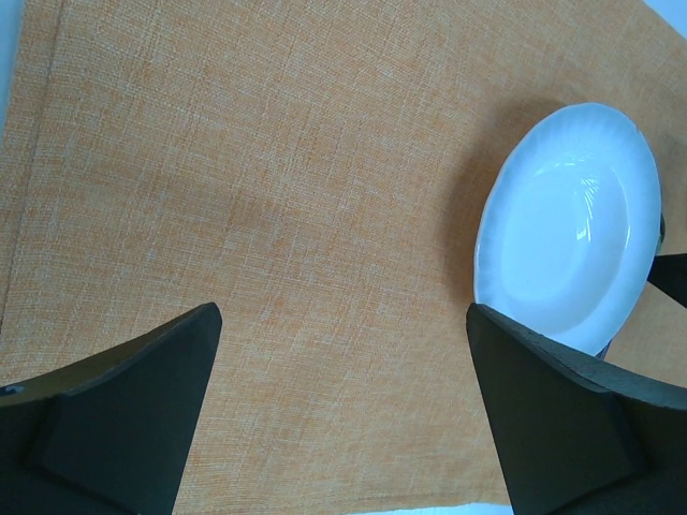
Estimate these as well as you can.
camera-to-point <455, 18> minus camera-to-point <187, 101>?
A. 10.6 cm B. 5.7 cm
B

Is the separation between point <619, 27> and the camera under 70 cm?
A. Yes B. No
A

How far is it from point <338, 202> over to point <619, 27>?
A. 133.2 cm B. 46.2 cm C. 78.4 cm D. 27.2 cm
D

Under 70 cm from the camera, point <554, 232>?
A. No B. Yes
B

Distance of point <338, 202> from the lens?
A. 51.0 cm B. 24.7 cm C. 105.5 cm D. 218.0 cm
B

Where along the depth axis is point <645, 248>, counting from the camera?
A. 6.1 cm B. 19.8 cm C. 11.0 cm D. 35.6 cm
D

